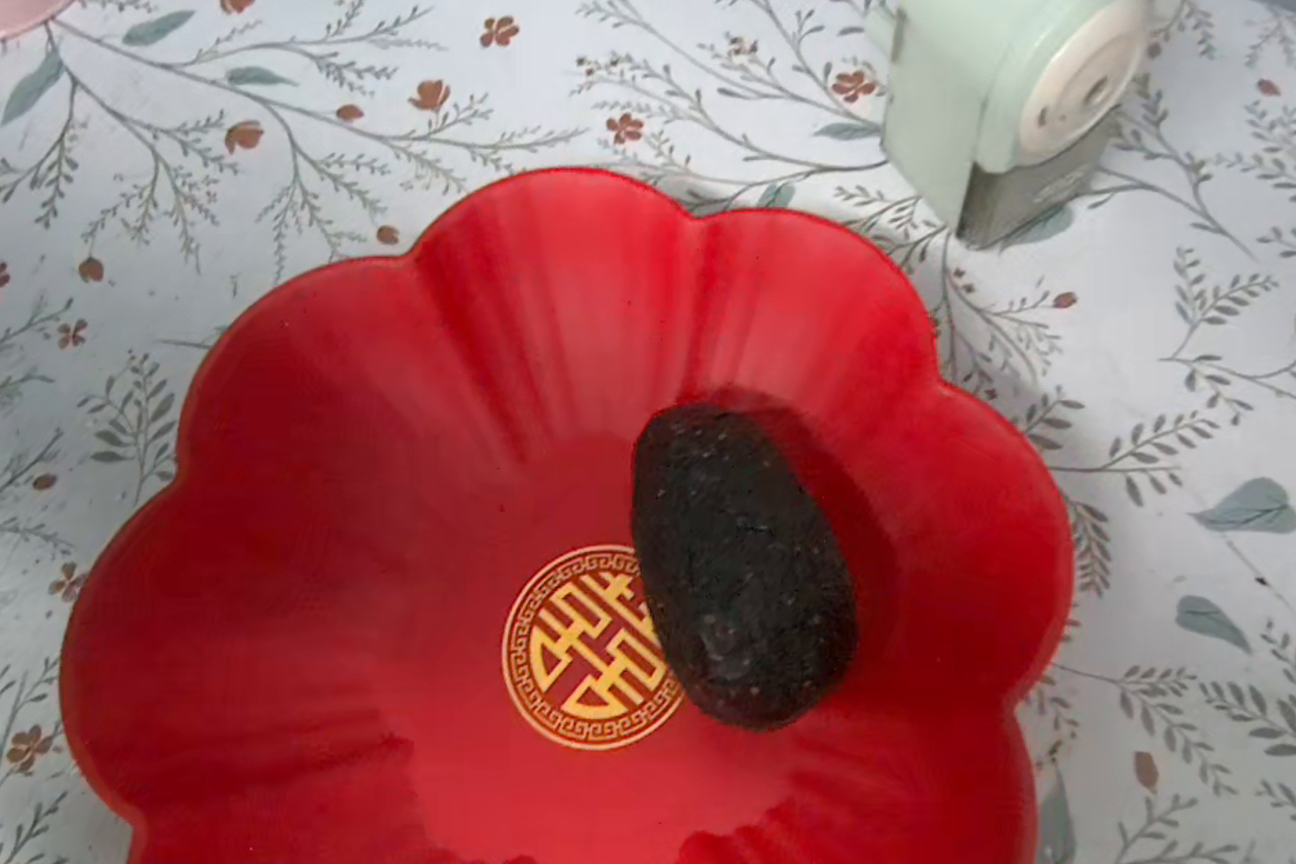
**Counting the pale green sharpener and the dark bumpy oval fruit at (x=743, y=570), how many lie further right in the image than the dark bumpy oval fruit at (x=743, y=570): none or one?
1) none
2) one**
2) one

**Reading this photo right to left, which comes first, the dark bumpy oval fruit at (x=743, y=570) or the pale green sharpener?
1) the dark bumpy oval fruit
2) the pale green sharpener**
2) the pale green sharpener

